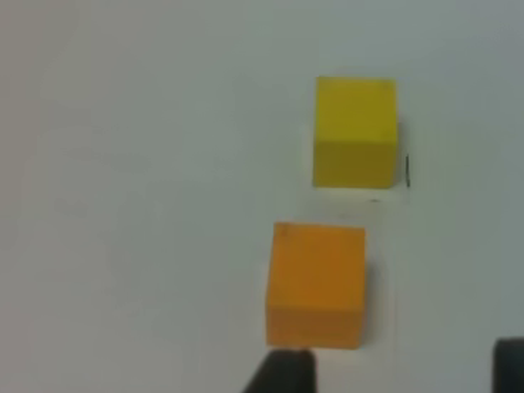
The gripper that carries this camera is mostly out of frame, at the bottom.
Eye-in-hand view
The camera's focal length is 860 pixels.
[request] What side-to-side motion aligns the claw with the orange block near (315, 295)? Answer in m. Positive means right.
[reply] -0.018
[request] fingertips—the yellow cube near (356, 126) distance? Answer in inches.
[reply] 11.9
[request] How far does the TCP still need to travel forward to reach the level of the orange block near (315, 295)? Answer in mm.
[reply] 213
